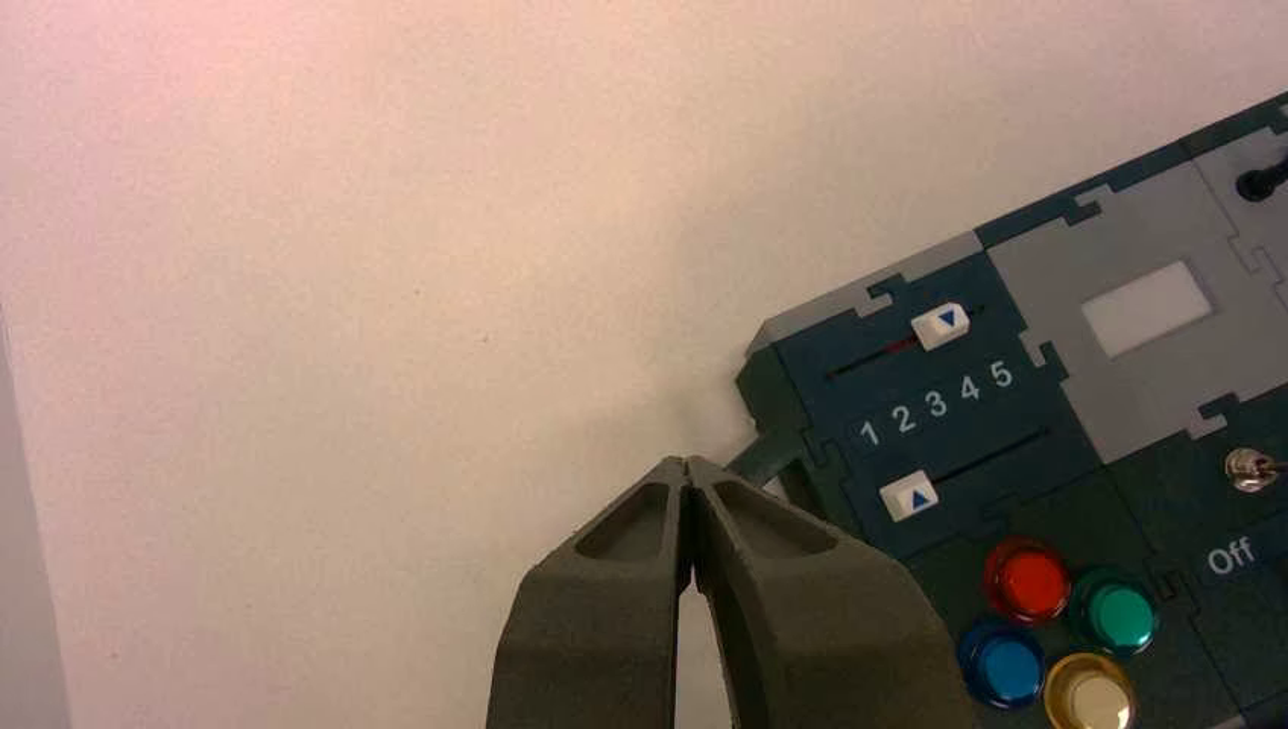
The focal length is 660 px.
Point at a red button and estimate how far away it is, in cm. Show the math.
Pixel: (1025, 576)
Endpoints: (1027, 538), (1027, 623)
Span in the image = 623 - 538 = 85 px
True span: about 3.2 cm
Distance = focal length * true span / span in the image = 660 * 3.2 / 85 = 24.8 cm
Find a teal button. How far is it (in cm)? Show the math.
Pixel: (1120, 611)
Endpoints: (1089, 618), (1155, 618)
Span in the image = 1155 - 1089 = 66 px
True span: about 2.4 cm
Distance = focal length * true span / span in the image = 660 * 2.4 / 66 = 24.0 cm
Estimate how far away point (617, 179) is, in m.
0.385
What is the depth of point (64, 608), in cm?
36.5
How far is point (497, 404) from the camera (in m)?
0.368
